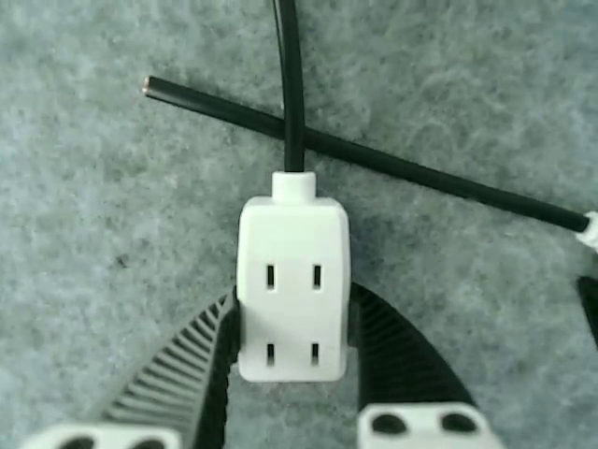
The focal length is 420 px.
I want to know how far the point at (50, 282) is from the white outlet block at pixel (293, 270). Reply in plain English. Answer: The actual distance between the point at (50, 282) and the white outlet block at pixel (293, 270) is close to 7.3 centimeters.
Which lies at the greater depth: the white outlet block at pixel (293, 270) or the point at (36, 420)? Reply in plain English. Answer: Comparing the point at (36, 420) and the white outlet block at pixel (293, 270), the more distant object is the point at (36, 420).
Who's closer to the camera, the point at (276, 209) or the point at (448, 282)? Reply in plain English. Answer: Between the point at (276, 209) and the point at (448, 282), the one more in the foreground is the point at (276, 209).
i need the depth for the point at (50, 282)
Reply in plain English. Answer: The depth at the point at (50, 282) is 12.4 centimeters.
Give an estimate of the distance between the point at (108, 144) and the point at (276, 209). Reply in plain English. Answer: A string stretched from the point at (108, 144) to the point at (276, 209) would measure 5.0 centimeters.
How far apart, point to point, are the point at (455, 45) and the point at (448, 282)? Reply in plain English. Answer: From the point at (455, 45) to the point at (448, 282) it is 6.9 centimeters.
